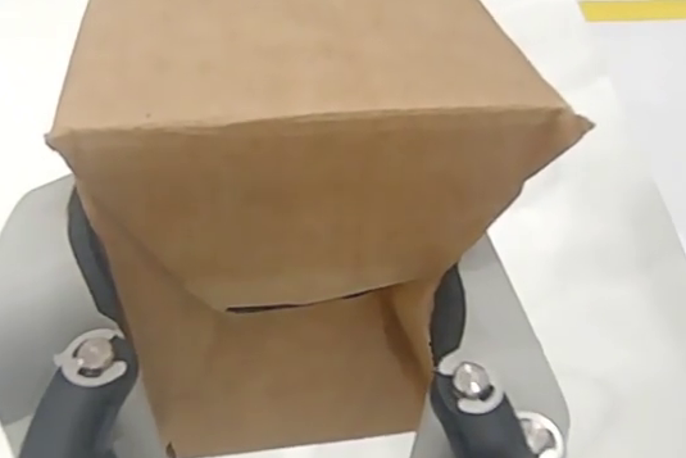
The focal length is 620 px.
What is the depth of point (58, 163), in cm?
46.4
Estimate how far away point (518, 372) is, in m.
0.09
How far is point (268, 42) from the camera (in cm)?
9.9
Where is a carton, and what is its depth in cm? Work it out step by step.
Position in the image: (298, 86)
Opposite edges: (87, 210), (524, 188)
Size in pixels = √((524 − 87)² + (210 − 188)²) = 438 px
True size ≈ 6.7 cm
Depth = focal length × true size / size in pixels = 620 × 6.7 / 438 = 9.5 cm
